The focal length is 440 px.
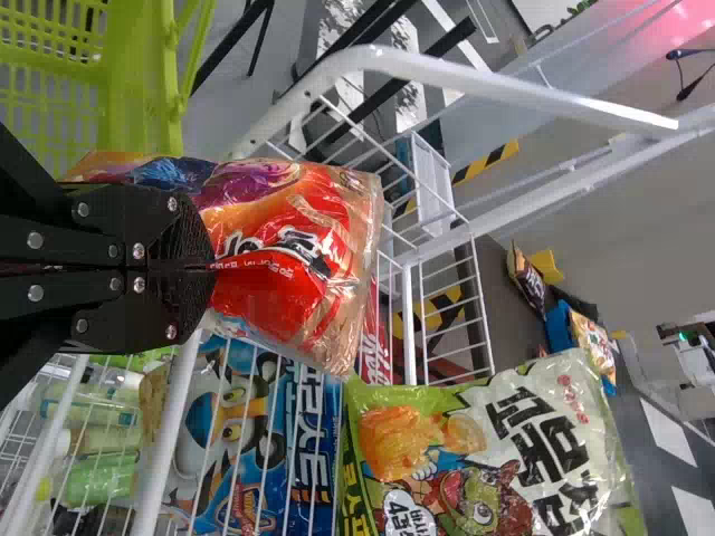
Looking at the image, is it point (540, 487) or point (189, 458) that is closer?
point (540, 487)

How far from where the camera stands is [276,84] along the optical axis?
215.0cm

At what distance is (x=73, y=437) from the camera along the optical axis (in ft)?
2.098

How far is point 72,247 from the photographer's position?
115 millimetres

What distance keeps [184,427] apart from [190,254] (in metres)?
0.364

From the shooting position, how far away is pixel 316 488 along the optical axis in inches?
15.66

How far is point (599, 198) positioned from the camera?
5.006 feet

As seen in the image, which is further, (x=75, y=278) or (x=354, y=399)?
(x=354, y=399)

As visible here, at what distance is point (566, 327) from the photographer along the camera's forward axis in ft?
4.344

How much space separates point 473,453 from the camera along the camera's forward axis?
0.320 m

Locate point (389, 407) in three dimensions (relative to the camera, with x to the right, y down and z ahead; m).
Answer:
(0.022, 0.119, 0.367)

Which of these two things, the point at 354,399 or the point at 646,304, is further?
the point at 646,304

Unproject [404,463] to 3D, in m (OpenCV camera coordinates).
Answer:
(0.032, 0.149, 0.327)

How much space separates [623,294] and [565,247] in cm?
35.7

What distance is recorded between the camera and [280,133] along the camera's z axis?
2024 mm

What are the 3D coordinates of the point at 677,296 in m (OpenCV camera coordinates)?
(1.218, 0.121, 1.686)

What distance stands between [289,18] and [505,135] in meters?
1.425

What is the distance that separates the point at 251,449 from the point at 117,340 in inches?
12.94

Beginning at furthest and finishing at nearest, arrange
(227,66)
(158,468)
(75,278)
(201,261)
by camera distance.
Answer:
(227,66), (158,468), (201,261), (75,278)

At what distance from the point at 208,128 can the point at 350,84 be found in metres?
1.234

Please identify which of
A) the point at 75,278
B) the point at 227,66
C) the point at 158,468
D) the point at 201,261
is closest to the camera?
the point at 75,278

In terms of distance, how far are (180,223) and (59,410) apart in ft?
1.330

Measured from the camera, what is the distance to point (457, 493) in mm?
313
